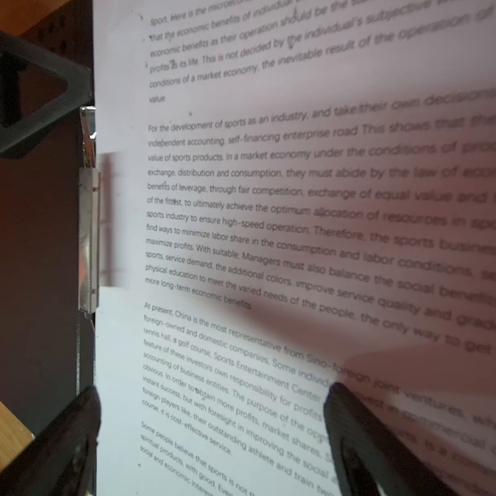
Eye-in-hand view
Does the photo show a metal clip? True or false? -> True.
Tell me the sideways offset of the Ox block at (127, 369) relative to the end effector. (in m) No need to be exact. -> No Ox block visible.
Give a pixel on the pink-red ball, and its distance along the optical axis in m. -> Not in view.
